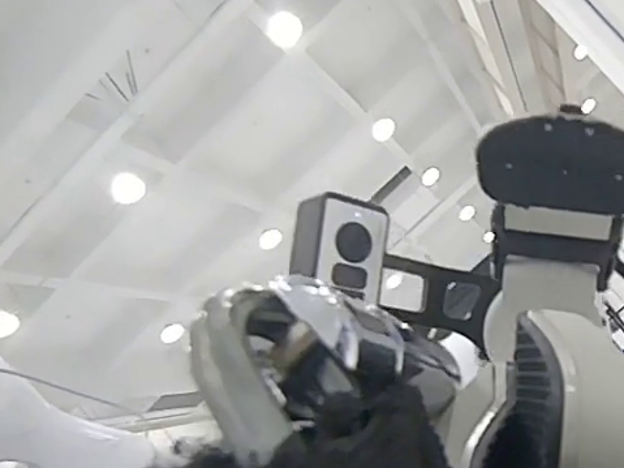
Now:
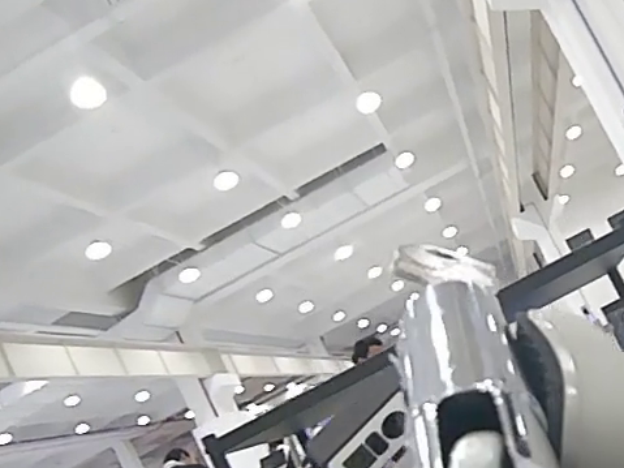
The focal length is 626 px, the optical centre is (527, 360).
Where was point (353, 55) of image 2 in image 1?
[358, 88]
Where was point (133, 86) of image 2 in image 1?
[167, 172]
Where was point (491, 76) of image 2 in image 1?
[494, 71]
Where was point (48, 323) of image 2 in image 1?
[145, 411]
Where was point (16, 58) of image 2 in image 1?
[59, 171]
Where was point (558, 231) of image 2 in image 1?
hidden
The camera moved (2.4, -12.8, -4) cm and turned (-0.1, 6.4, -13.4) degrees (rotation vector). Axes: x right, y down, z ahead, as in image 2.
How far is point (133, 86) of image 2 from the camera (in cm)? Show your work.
Match in image 1: (167, 172)
Lens distortion: too large to triangulate
Estimated depth ≈ 467.2 cm
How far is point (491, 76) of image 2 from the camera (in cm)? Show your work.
Match in image 1: (494, 71)
Lens distortion: small
With the camera's turn undone = (494, 71) rotated by (0.1, -6.4, 13.4) degrees = (493, 60)
Shift in y = 60 − 76 = -16 px
Pixels from centre = 60 − 360 = -300 px
Depth = (focal length × move down − pixels from centre × move ahead) ÷ shift = (626 × (-12.8) − (-300) × (-4)) ÷ (-16) = (-8012.8 − 1200) ÷ (-16) = -9212.8 ÷ (-16) = 575.8 cm
